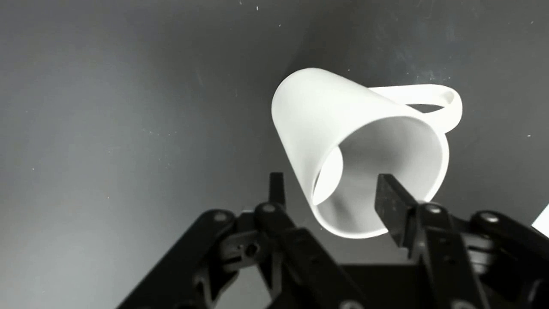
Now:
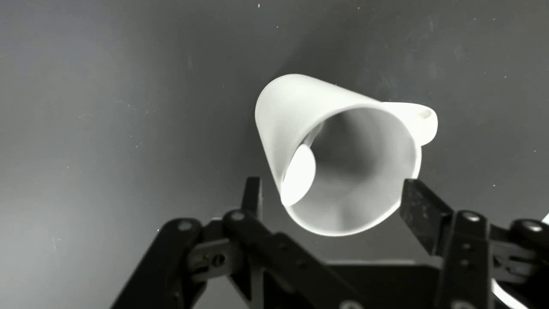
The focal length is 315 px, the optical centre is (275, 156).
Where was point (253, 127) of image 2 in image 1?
[270, 124]
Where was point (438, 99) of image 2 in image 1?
[459, 66]
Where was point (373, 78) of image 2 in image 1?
[387, 55]
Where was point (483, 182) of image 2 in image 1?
[513, 136]
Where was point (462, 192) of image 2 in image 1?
[492, 150]
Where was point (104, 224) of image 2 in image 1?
[148, 237]
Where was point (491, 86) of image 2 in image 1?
[516, 37]
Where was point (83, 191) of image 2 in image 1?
[123, 212]
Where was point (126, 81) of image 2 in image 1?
[142, 106]
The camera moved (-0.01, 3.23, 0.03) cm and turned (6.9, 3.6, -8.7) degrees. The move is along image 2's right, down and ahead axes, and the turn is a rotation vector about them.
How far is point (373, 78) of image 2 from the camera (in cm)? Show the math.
Match in image 1: (387, 55)
Lens distortion: small
Corrected for the turn = (387, 55) rotated by (-6.9, -3.6, 8.7) degrees = (373, 113)
Disparity in y = 113 - 78 = 35 px
Pixels from centre = 113 - 156 = -43 px
Depth = (focal length · move down - pixels from centre · move ahead) / disparity = (315 · 3.23 - (-43) · 0.03) / 35 = (1017.45 - (-1.29)) / 35 = 1018.74 / 35 = 29.1 cm
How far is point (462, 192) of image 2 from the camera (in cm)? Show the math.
Match in image 1: (492, 150)
Lens distortion: small
Corrected for the turn = (492, 150) rotated by (-6.9, -3.6, 8.7) degrees = (462, 218)
Disparity in y = 218 - 192 = 26 px
Pixels from centre = 218 - 156 = 62 px
Depth = (focal length · move down - pixels from centre · move ahead) / disparity = (315 · 3.23 - 62 · 0.03) / 26 = (1017.45 - 1.86) / 26 = 1015.59 / 26 = 39.1 cm
